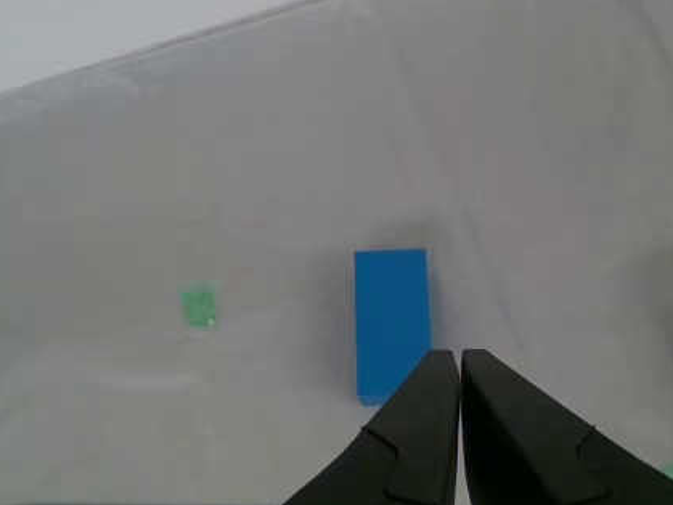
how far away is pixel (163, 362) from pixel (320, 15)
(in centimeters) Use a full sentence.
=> Pixel (163, 362) lies at a distance from pixel (320, 15) of about 25.1 centimeters.
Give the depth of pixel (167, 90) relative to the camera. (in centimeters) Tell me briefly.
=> Pixel (167, 90) appears at a camera distance of 43.5 centimeters.
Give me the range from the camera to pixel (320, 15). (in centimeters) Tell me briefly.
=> From the lens, pixel (320, 15) is about 44.0 centimeters away.
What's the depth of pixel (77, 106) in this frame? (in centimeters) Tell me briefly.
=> Along the camera's viewing axis, pixel (77, 106) is 43.8 centimeters out.
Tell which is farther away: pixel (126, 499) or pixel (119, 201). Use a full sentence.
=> Looking at pixel (126, 499) and pixel (119, 201), the one further back is pixel (119, 201).
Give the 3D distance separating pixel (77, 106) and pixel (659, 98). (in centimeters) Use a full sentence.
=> The real-world distance between pixel (77, 106) and pixel (659, 98) is approximately 38.3 centimeters.
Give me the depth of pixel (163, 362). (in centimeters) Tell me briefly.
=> Pixel (163, 362) lies at roughly 37.5 centimeters from the camera.
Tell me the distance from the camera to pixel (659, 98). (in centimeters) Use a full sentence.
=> As far as I can tell, pixel (659, 98) is 39.6 centimeters from the camera.
